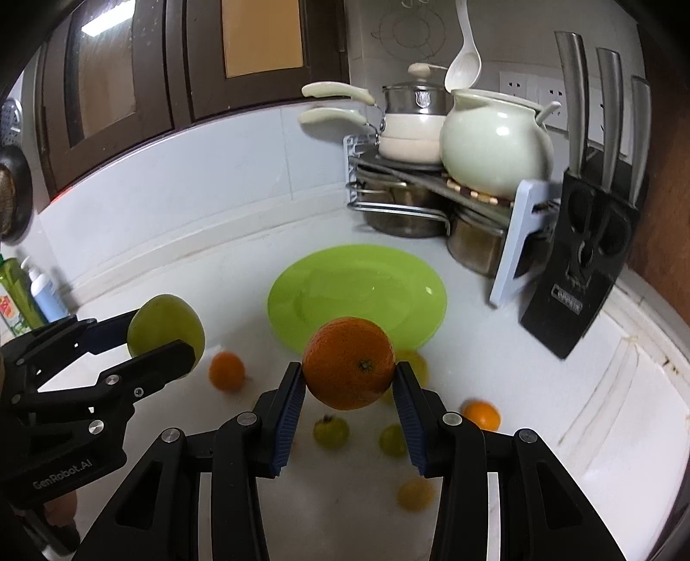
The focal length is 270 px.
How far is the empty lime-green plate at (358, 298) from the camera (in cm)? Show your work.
Real size ≈ 22.5 cm
Opposite edges: (267, 301), (446, 295)
Size in the image = √((446 - 267)² + (301 - 295)²) = 179 px
Depth = focal length × real size / size in the image = 270 × 22.5 / 179 = 33.9 cm
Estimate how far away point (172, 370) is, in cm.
10.6
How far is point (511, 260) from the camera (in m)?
0.252
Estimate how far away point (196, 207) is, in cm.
44.8
